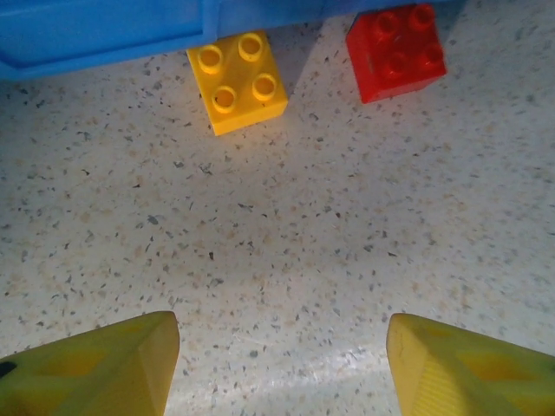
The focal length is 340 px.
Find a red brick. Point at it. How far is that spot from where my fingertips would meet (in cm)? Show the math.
Where the fingertips would meet: pixel (282, 331), depth ≈ 9.3 cm
Red brick: pixel (398, 52), depth ≈ 13.5 cm
Ahead = object depth − fingertip depth = 13.5 − 9.3 = 4.2 cm
Right of the fingertips ≈ 4.8 cm
Down from the fingertips ≈ -9.7 cm
Straight-line distance = √(ahead² + right² + down²) = √(4.2² + 4.8² + (-9.7)²) = 11.6 cm
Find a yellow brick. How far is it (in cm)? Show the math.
Position in the image: (238, 82)
Edges: (225, 38), (253, 124)
Apparent size = √((253 − 225)² + (124 − 38)²) = 90 px
Physical size ≈ 3.4 cm
Distance = focal length × physical size / apparent size = 340 × 3.4 / 90 = 12.8 cm
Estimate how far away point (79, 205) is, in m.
0.14
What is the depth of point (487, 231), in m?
0.16
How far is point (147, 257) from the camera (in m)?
0.14
